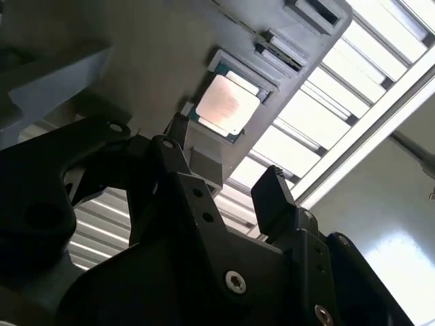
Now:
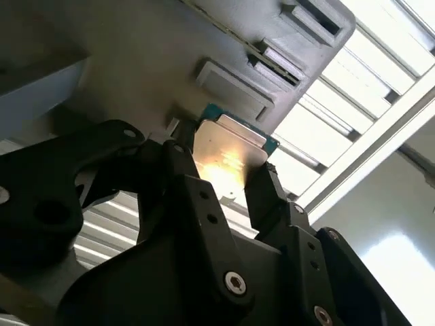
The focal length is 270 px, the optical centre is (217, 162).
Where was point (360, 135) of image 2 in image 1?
[358, 119]
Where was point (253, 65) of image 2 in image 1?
[260, 53]
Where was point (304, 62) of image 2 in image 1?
[306, 51]
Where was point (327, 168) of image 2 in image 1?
[327, 150]
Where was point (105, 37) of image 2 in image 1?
[125, 27]
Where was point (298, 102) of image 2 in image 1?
[300, 88]
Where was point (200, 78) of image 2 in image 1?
[211, 66]
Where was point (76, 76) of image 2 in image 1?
[100, 63]
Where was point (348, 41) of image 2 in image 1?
[345, 31]
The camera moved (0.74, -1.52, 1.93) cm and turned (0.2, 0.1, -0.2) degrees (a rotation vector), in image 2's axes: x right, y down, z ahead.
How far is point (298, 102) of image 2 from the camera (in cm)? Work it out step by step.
In image 1: (300, 88)
Lens distortion: small
Corrected for the turn = (300, 88) rotated by (-0.2, -0.1, 0.2) degrees = (300, 89)
Disparity in y = 89 - 102 = -13 px
Pixels from centre = 89 - 162 = -73 px
Depth = (focal length * move down - pixels from centre * move ahead) / disparity = (270 * (-1.52) - (-73) * 1.93) / (-13) = (-410.4 - (-140.89)) / (-13) = -269.51 / (-13) = 20.7 cm
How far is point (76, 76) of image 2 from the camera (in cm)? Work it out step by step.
In image 1: (100, 63)
Lens distortion: small
Corrected for the turn = (100, 63) rotated by (-0.2, -0.1, 0.2) degrees = (100, 64)
Disparity in x = 100 - 76 = 24 px
Pixels from centre = 100 - 217 = -117 px
Depth = (focal length * move right - pixels from centre * move ahead) / disparity = (270 * 0.74 - (-117) * 1.93) / 24 = (199.8 - (-225.81)) / 24 = 425.61 / 24 = 17.7 cm
